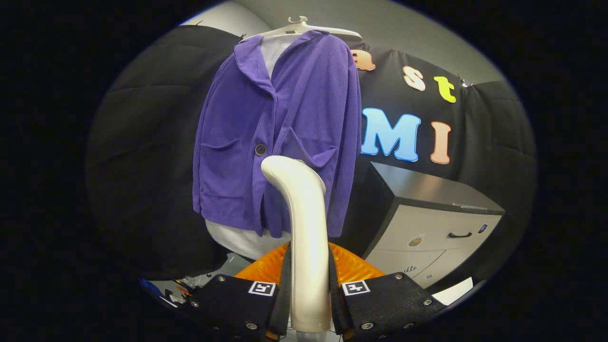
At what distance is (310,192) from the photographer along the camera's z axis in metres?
0.13

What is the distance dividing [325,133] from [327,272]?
24.1cm

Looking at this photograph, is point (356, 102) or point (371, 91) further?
point (371, 91)

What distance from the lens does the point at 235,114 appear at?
0.921 feet

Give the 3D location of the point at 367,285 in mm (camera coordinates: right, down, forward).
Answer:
(30, 64, 58)

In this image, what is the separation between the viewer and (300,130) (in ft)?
0.86

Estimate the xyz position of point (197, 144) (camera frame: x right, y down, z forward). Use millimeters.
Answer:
(-296, -100, 325)

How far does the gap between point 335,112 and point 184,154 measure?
0.81m

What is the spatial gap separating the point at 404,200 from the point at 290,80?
1.132 ft

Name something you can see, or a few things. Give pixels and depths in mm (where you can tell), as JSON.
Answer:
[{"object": "grey cabinet", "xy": [437, 223], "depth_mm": 248}, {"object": "white garment", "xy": [242, 240], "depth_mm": 350}, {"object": "purple ribbed jacket", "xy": [285, 128], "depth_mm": 248}, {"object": "cream garment steamer", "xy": [306, 228], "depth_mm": 113}, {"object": "white hanger", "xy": [304, 28]}]

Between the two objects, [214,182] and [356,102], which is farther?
[214,182]

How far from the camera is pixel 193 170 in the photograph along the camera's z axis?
35.2 centimetres

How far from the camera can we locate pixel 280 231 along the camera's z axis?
29.0 cm

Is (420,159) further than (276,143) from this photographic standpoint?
Yes

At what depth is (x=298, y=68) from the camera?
9.33 inches

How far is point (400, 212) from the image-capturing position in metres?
0.26

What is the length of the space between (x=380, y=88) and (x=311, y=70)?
72.8cm

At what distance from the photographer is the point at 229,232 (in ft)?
1.15
